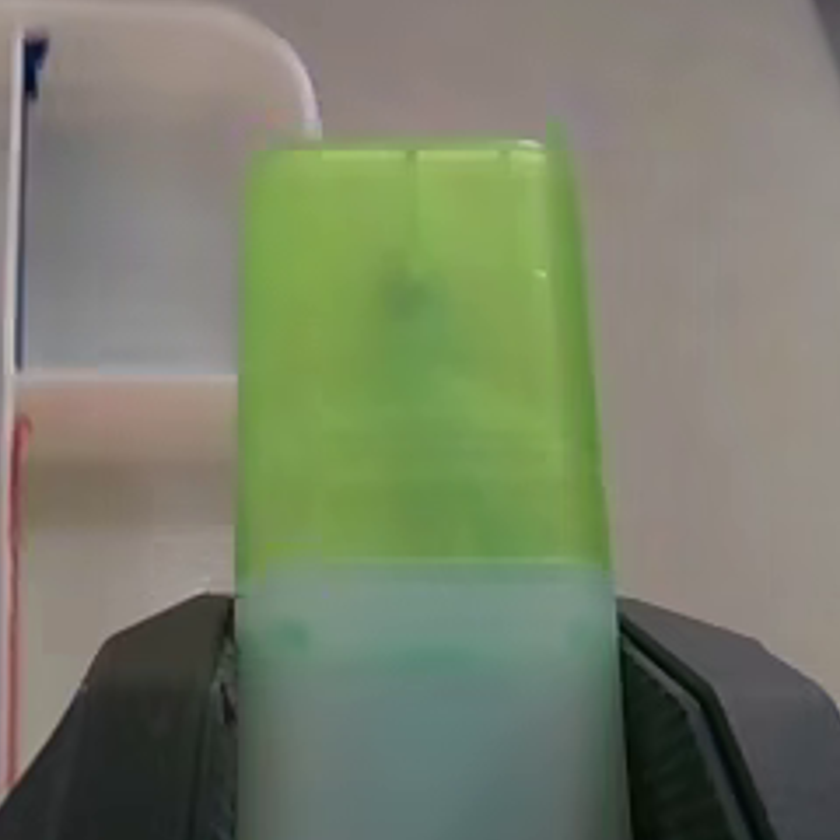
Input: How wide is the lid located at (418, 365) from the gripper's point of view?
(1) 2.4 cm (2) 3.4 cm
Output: (1) 2.4 cm
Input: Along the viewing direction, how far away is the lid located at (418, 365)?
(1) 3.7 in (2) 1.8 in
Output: (1) 3.7 in
